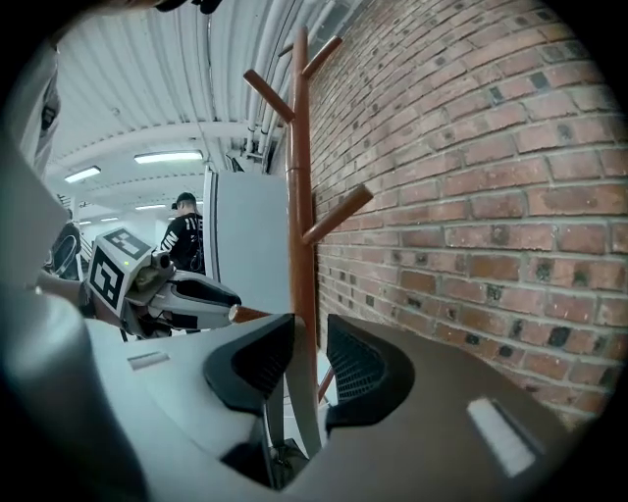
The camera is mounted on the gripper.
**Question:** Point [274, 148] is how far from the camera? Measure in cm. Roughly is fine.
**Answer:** ~224 centimetres

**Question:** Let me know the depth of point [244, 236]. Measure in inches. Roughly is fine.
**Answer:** ~27 inches

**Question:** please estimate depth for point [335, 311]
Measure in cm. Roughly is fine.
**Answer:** ~76 centimetres

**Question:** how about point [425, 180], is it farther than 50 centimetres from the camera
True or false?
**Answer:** false

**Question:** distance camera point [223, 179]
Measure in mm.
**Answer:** ~613 millimetres

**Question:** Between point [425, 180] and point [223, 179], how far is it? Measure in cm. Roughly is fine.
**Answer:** ~80 centimetres

